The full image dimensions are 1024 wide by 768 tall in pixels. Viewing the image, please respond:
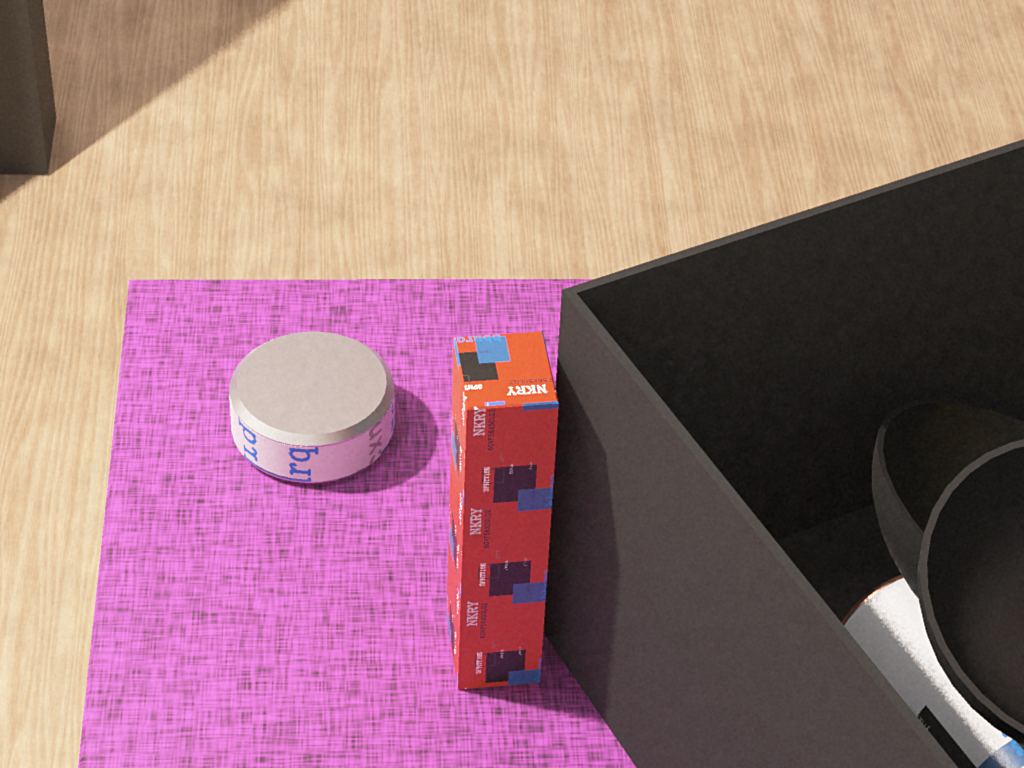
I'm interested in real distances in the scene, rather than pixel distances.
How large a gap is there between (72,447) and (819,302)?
4.227ft

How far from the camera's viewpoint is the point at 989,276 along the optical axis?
1.180m

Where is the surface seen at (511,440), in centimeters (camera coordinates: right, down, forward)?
(0.0, 2.4, 105.3)

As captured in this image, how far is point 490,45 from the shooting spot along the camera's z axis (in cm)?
277.1

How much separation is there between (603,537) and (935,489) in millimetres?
184

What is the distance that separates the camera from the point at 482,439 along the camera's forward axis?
105.1 centimetres

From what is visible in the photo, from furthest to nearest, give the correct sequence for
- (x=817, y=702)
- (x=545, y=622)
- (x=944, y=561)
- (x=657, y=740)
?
1. (x=545, y=622)
2. (x=657, y=740)
3. (x=944, y=561)
4. (x=817, y=702)

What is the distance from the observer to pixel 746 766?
1022mm

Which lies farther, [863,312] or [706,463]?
[863,312]

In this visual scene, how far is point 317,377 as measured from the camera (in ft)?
4.158

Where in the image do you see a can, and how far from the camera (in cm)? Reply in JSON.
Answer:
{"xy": [312, 407], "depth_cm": 125.1}

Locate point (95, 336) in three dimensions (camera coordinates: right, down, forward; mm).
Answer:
(-408, -46, 2400)

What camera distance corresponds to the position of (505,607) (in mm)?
1129

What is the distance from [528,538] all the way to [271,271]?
1415 millimetres

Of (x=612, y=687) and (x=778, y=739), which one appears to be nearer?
(x=778, y=739)

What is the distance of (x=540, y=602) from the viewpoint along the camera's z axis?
3.707 feet

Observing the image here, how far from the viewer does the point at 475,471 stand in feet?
3.490

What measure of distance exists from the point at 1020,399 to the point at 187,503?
431mm
